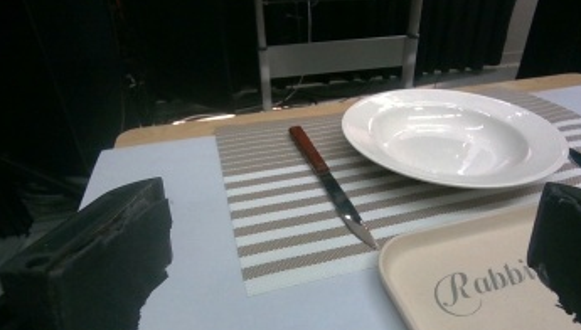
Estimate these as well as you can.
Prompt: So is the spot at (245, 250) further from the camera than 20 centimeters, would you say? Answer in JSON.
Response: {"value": true}

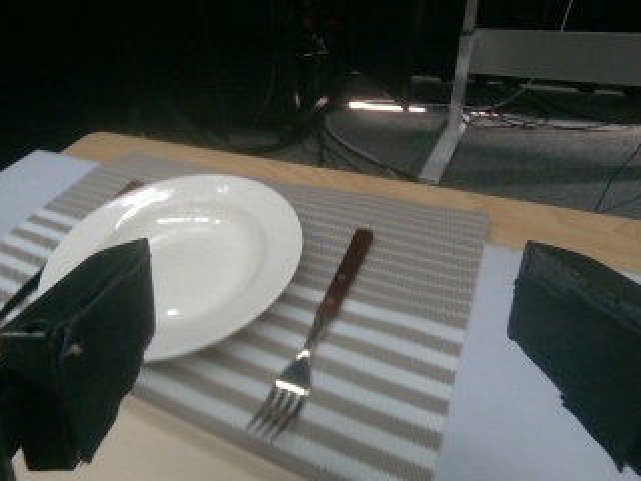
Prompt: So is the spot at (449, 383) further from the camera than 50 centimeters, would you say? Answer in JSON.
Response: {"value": false}

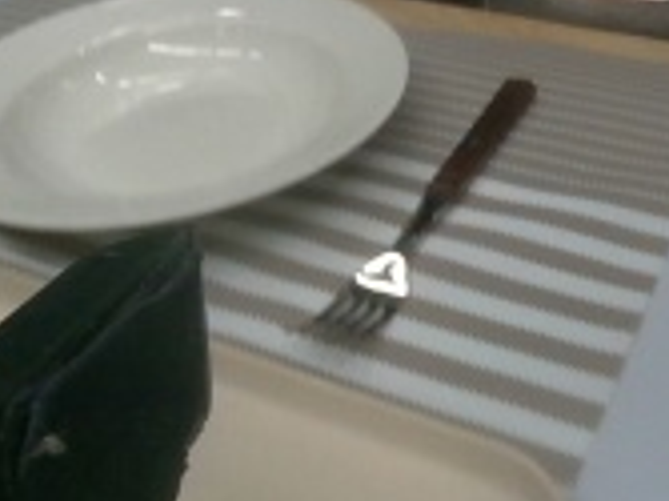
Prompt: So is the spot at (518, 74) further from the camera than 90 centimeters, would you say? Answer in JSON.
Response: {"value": false}

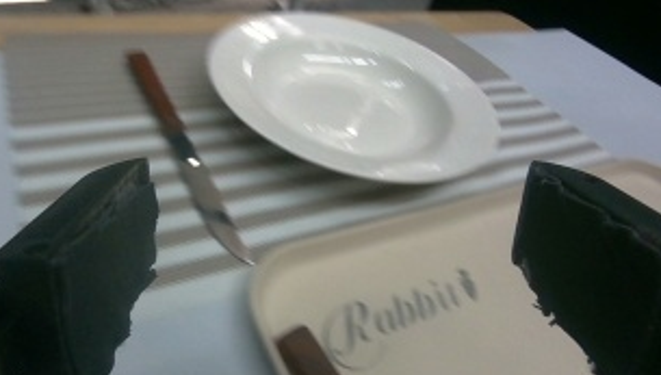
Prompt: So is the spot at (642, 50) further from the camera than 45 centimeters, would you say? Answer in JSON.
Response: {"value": true}

